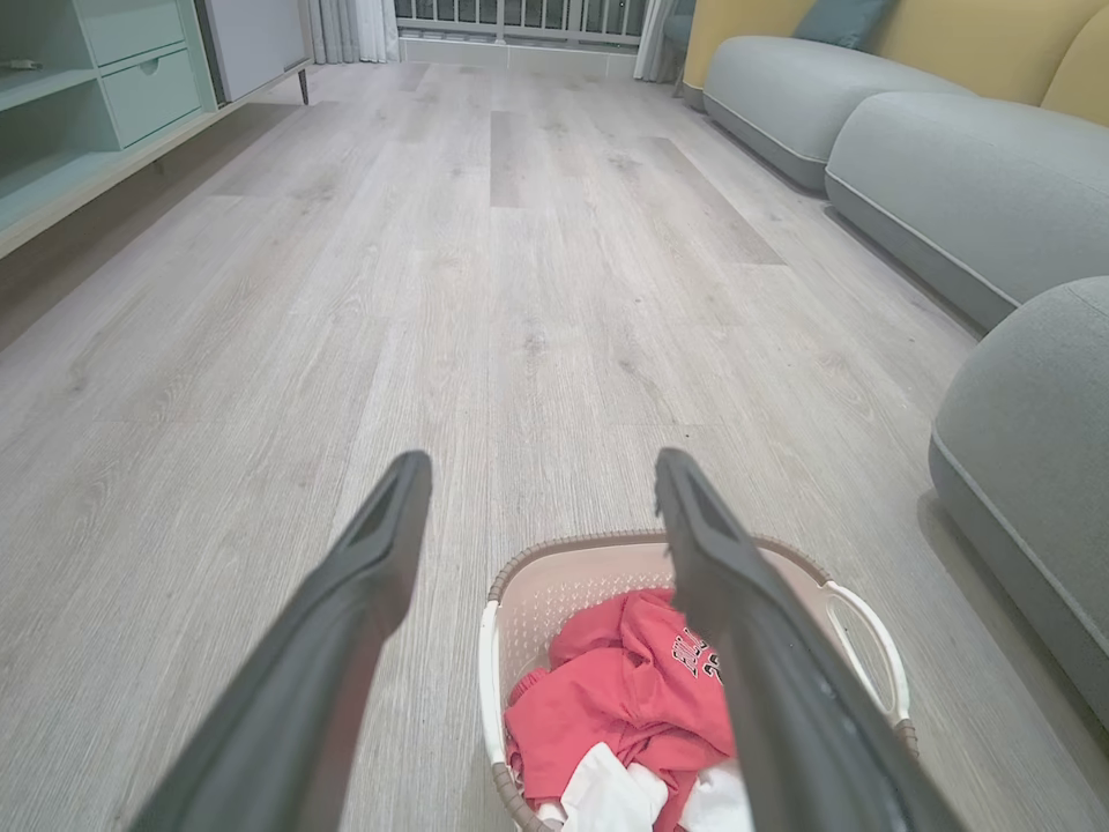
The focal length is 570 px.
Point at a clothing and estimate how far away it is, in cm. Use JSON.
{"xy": [627, 695], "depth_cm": 46.7}
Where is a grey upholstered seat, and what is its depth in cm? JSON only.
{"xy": [1012, 198], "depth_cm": 107.2}
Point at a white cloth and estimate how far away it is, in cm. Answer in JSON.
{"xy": [726, 801], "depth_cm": 42.0}
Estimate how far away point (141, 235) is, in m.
1.29
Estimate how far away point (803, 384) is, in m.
1.00
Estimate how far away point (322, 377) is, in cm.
91.9
